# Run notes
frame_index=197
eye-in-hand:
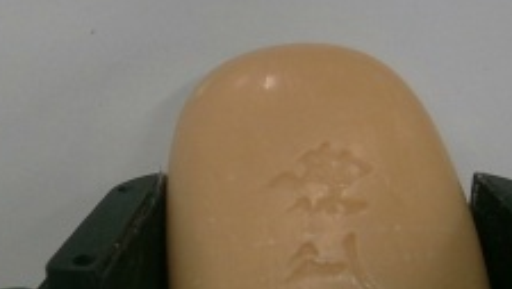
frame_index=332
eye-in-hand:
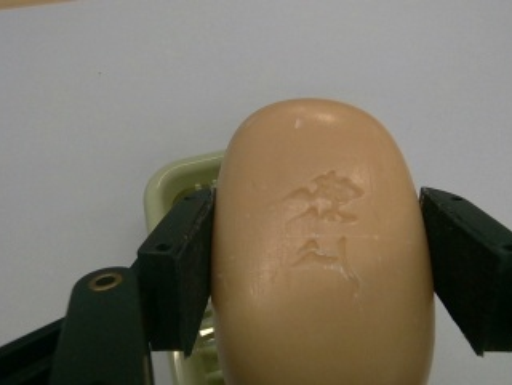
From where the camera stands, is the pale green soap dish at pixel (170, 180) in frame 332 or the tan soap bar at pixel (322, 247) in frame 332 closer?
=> The tan soap bar
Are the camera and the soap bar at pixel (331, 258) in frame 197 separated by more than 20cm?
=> No
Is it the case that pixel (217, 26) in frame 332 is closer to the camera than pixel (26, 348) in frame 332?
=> No
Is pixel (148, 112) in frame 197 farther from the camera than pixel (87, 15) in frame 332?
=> No
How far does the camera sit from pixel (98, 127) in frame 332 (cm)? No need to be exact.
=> About 22cm
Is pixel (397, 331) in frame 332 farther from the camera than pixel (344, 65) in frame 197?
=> No
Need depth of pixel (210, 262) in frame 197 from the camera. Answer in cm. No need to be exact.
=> About 8cm
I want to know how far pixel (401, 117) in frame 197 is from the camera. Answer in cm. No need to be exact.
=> About 9cm
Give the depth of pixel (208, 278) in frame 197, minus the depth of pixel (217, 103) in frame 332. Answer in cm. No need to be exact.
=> -16cm
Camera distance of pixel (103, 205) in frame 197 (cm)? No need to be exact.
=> About 8cm
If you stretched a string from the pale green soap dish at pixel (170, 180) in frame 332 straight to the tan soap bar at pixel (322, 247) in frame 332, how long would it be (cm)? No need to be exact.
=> About 11cm
